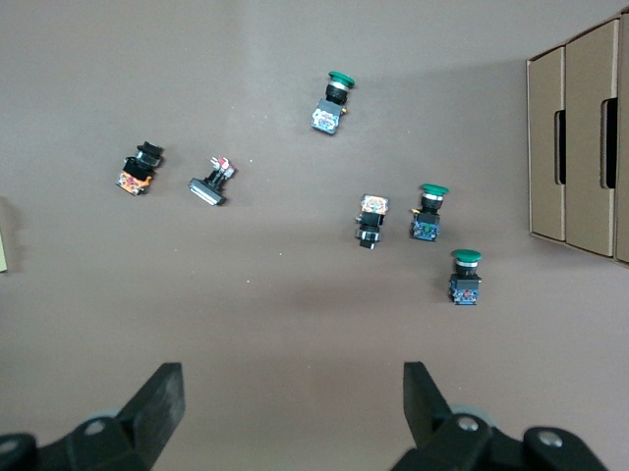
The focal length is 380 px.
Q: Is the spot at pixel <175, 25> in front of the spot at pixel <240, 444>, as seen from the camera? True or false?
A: True.
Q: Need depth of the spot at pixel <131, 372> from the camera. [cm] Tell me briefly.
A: Maybe 62.2 cm.
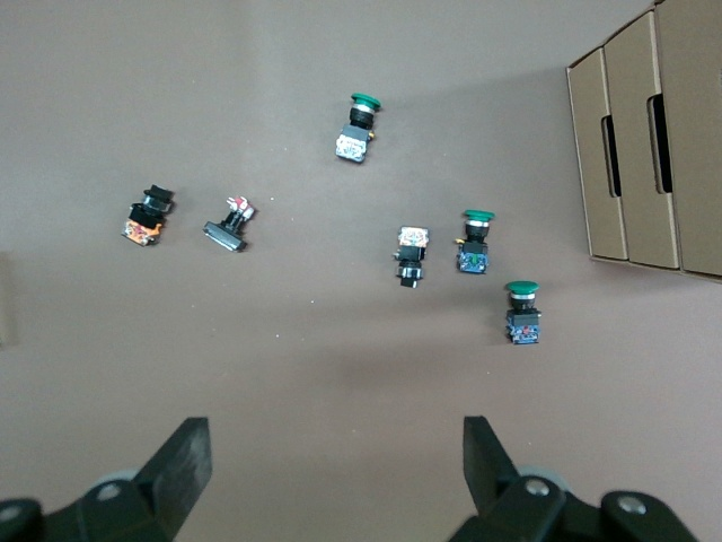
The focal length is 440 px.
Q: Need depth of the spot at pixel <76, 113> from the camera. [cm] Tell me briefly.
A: Maybe 56.2 cm.
